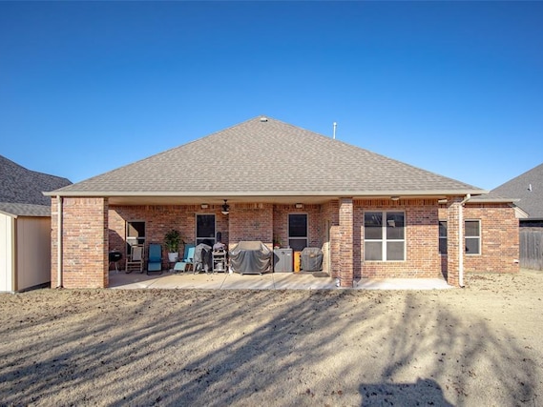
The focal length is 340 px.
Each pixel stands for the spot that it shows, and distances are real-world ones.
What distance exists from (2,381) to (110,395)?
1472mm

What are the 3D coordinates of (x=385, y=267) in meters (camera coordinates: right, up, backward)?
(3.56, -2.01, -10.80)

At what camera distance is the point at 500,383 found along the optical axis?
13.7 feet

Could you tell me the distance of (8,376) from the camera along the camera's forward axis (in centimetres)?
407

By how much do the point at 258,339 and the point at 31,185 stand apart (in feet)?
58.4

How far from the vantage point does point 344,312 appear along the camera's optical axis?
23.6 ft

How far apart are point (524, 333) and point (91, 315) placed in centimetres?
800

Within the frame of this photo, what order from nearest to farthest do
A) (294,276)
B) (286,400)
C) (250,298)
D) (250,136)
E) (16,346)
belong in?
(286,400)
(16,346)
(250,298)
(294,276)
(250,136)

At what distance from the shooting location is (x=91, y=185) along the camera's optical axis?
924 centimetres

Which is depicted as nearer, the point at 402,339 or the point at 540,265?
the point at 402,339

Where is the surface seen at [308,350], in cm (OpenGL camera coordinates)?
(55, -220, -511)

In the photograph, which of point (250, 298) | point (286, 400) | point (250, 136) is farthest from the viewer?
point (250, 136)

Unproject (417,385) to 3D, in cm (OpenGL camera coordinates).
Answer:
(173, -216, -409)

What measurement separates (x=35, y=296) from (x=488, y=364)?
9438mm

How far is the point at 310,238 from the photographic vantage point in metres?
12.7

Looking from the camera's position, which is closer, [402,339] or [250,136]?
[402,339]

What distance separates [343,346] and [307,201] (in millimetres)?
6202

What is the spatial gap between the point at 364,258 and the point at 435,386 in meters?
6.83

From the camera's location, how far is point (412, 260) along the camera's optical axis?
10.8 metres

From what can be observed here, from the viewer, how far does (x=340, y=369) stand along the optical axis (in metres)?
4.47

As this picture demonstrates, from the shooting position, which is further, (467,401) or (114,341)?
(114,341)

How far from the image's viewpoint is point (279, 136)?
13060 mm

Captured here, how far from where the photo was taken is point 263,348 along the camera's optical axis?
515 centimetres
